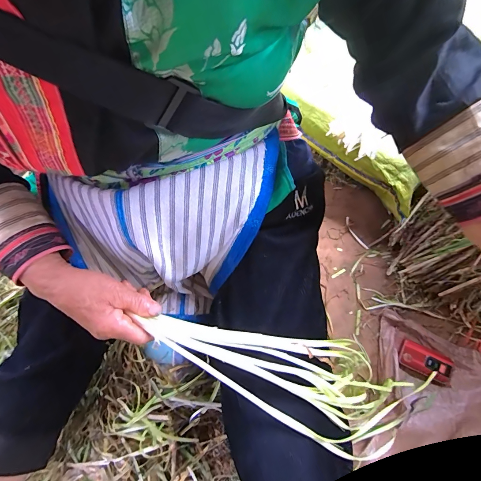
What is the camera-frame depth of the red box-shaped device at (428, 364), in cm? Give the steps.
Edge pixels: (398, 351), (451, 374)
Actual size parallel to the image plane ≈ 12.3 cm
Size in the image = √((451 − 398)² + (374 − 351)²) = 58 px
Focal length ≈ 310 px
Distance from the camera = focal length × actual size ÷ size in the image = 310 × 12.3 ÷ 58 = 65.7 cm
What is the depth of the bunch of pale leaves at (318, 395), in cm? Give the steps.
Edge pixels: (129, 314), (400, 423)
Actual size parallel to the image plane ≈ 32.5 cm
Size in the image = √((400 − 129)² + (423 − 314)²) = 292 px
Distance from the camera = focal length × actual size ÷ size in the image = 310 × 32.5 ÷ 292 = 34.5 cm
